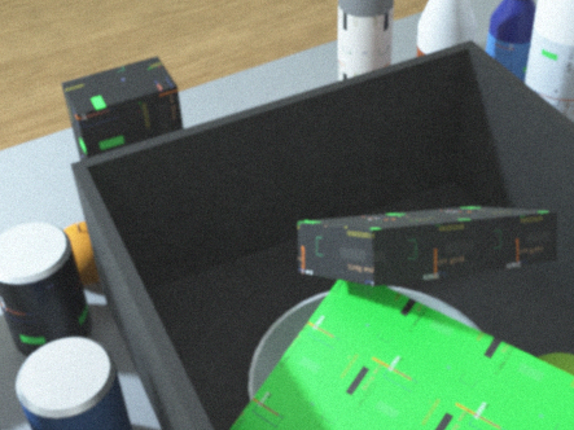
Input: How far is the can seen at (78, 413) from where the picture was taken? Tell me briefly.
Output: 64.8 centimeters from the camera.
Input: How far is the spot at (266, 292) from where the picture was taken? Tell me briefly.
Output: Approximately 86.8 centimeters.
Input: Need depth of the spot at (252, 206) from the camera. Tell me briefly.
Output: Somewhere near 86.7 centimeters.
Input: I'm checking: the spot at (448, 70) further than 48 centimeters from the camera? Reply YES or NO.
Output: YES
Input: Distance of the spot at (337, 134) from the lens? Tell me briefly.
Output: Estimated at 85.7 centimeters.
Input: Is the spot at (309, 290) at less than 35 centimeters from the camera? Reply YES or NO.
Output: NO
